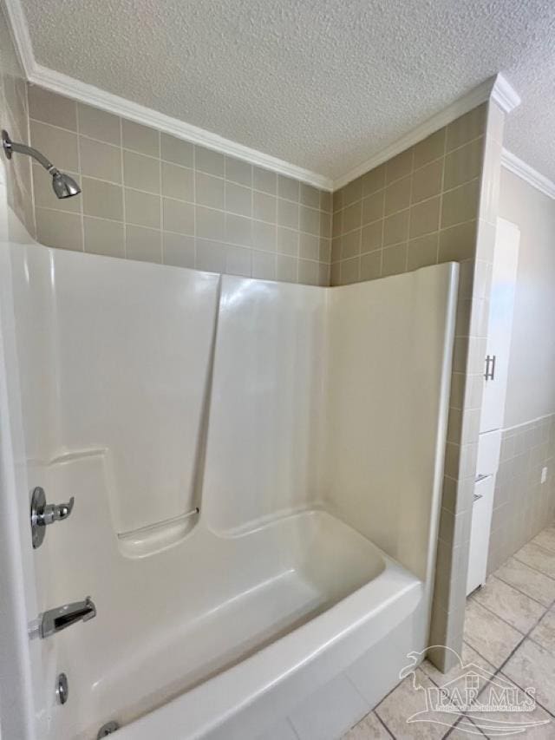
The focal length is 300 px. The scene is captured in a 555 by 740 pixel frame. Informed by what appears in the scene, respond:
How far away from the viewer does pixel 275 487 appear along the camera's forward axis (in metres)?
1.62

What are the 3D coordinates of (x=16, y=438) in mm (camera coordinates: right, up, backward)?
(-434, -114, -496)

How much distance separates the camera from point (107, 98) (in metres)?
1.14

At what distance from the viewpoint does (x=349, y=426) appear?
5.23 ft

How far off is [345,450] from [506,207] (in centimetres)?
155

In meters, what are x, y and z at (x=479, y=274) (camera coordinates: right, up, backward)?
(0.75, 0.36, -1.11)

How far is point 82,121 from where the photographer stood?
1138 millimetres

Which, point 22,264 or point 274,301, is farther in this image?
point 274,301

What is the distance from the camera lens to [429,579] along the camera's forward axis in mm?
1220

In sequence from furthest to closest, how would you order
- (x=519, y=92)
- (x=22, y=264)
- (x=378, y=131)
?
(x=378, y=131), (x=519, y=92), (x=22, y=264)

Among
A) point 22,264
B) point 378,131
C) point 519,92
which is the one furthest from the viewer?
point 378,131

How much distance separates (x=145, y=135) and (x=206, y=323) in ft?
2.66

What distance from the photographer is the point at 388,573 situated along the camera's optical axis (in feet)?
4.01

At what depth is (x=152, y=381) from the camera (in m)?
1.27

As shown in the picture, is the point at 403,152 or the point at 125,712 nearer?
the point at 125,712

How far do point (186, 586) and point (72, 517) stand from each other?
0.60m

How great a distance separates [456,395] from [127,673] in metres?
1.64

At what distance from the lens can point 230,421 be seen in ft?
4.78

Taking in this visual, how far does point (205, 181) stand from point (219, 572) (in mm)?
1849

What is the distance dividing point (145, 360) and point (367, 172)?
1460 mm

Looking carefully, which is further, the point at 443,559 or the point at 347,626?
the point at 443,559

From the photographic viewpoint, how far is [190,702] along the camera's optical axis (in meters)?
0.75

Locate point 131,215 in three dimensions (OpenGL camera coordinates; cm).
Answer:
(-62, 65, -125)
